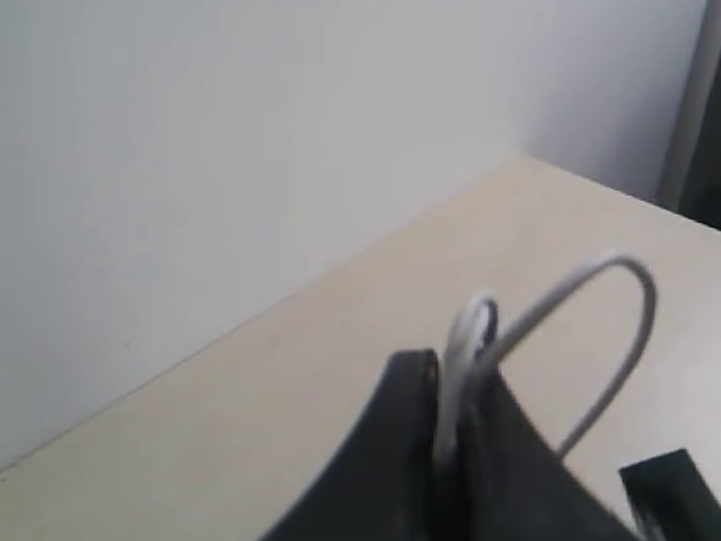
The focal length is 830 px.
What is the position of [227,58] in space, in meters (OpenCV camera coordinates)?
(-0.090, -0.143, 0.565)

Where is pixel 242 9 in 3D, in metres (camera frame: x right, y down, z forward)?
(-0.079, -0.174, 0.555)

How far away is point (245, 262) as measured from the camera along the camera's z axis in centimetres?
68.3

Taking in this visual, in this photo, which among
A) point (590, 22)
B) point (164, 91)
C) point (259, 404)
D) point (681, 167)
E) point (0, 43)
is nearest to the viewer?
point (0, 43)

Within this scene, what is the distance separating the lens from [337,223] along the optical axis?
75.7cm

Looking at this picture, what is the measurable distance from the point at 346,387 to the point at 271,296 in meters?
0.116

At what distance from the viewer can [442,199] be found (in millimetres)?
887

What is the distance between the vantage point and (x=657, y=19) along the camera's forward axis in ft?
3.657

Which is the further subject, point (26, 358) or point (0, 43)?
point (26, 358)

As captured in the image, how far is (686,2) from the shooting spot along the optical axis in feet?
3.848

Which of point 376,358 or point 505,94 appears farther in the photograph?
point 505,94

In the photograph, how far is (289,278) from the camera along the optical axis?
0.739 meters

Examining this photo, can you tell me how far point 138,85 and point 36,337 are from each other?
0.566 feet

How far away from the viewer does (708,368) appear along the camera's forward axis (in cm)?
69.0

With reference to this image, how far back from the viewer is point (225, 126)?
0.595 meters

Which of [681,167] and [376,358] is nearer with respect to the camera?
[376,358]

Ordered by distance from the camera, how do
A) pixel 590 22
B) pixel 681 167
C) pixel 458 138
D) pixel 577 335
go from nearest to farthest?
1. pixel 577 335
2. pixel 458 138
3. pixel 590 22
4. pixel 681 167

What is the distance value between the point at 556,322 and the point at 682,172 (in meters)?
0.813

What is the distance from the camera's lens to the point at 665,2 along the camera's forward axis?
1116 millimetres

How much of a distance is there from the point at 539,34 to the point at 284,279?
1.316 feet

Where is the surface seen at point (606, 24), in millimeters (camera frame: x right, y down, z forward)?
(305, -305, 1002)

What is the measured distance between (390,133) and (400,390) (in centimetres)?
66.9
